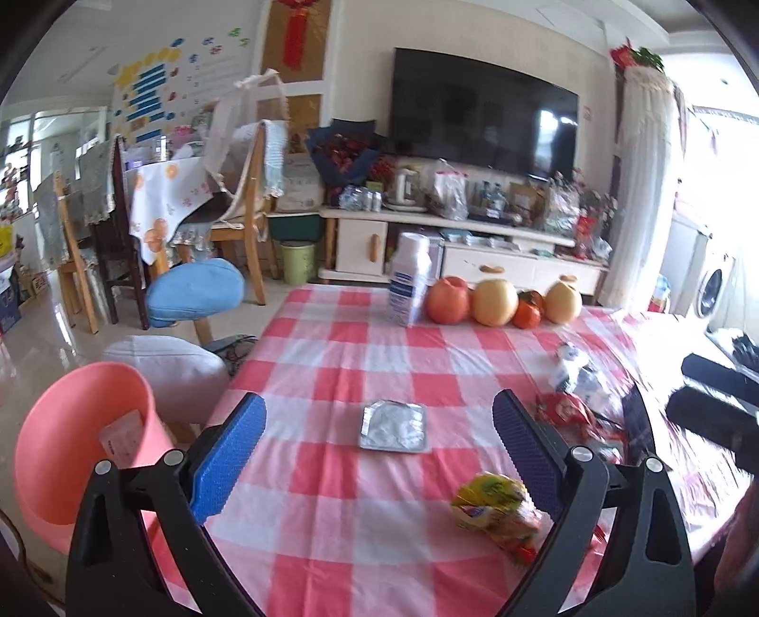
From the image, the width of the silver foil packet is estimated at 60mm.
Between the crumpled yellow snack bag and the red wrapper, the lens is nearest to the crumpled yellow snack bag.
